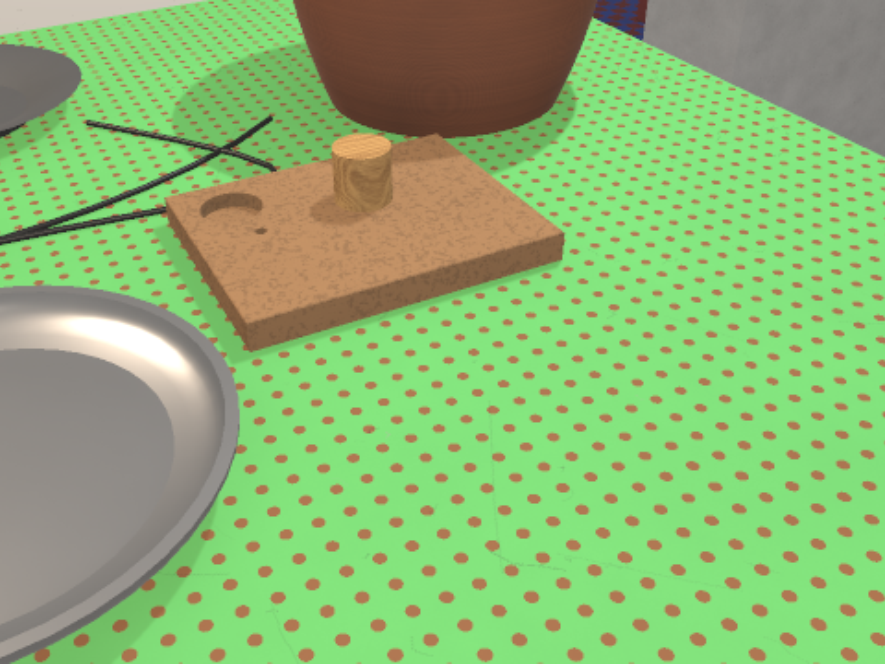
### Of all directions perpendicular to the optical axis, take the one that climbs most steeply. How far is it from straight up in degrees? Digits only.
36

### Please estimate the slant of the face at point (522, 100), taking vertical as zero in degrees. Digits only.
19

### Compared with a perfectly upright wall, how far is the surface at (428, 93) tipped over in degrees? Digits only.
17

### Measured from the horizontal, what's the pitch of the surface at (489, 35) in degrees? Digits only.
79

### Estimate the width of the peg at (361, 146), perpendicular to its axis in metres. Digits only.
0.024

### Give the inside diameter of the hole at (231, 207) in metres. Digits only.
0.026

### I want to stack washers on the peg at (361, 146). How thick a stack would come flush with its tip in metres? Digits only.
0.024

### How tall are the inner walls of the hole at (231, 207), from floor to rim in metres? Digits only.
0.007

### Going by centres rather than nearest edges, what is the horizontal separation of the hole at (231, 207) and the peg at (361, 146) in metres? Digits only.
0.055

